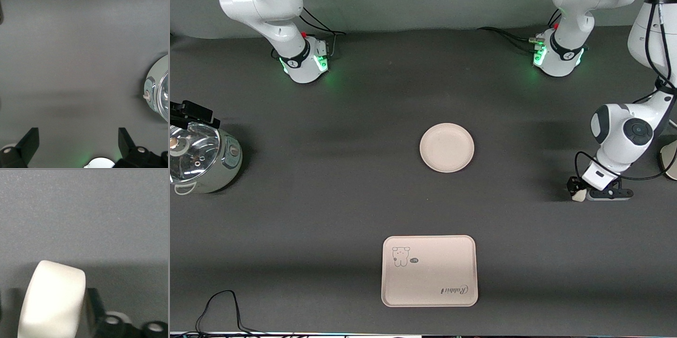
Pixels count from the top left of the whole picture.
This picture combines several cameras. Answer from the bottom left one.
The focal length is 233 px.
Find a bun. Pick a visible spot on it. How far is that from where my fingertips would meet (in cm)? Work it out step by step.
Where the fingertips would meet: pixel (43, 309), depth ≈ 16.4 cm
Bun: pixel (51, 309), depth ≈ 13.2 cm
Ahead = object depth - fingertip depth = 13.2 - 16.4 = -3.2 cm
Right of the fingertips ≈ 0.7 cm
Down from the fingertips ≈ -1.2 cm
Total distance = sqrt(ahead^2 + right^2 + down^2) = sqrt((-3.2)^2 + 0.7^2 + (-1.2)^2) = 3.5 cm
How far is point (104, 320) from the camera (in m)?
0.115
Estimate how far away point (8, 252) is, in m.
0.176
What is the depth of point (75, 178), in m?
0.176
